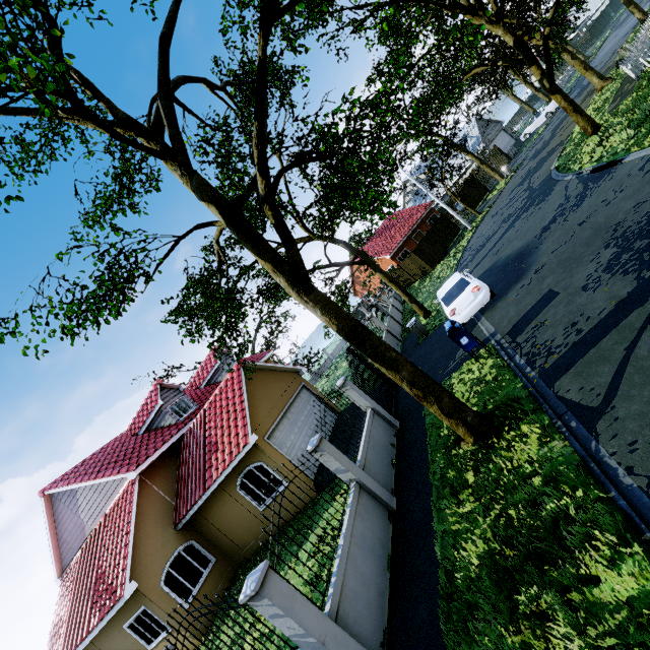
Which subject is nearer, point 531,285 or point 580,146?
point 531,285

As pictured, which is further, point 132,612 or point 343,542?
point 132,612

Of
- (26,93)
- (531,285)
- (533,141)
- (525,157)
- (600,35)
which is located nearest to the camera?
(26,93)

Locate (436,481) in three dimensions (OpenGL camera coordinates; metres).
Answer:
(2.40, -3.39, -7.01)

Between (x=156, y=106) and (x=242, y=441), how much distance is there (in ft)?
34.7

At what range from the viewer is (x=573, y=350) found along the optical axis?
6.49 metres

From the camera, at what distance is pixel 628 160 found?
10648 millimetres

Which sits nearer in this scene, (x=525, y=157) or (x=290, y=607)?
(x=290, y=607)

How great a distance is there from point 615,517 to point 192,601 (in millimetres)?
14862

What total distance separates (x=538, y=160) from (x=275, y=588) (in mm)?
29341

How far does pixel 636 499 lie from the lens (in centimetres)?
384

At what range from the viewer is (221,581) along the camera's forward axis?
45.0ft

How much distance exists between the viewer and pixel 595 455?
4625mm

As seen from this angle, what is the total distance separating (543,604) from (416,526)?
3080mm

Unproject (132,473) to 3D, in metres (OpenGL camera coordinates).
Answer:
(-8.44, -6.53, -14.26)

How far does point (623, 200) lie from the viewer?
356 inches

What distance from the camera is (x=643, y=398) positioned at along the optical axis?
459 cm

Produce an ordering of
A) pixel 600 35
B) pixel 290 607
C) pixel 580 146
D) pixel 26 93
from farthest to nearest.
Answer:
pixel 600 35
pixel 580 146
pixel 26 93
pixel 290 607

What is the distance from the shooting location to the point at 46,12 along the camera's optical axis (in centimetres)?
488

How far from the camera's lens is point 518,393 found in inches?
276

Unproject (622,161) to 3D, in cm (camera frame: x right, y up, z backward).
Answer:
(1006, 552, -1101)

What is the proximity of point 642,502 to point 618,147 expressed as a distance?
1372 cm

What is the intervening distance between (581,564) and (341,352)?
4263 cm
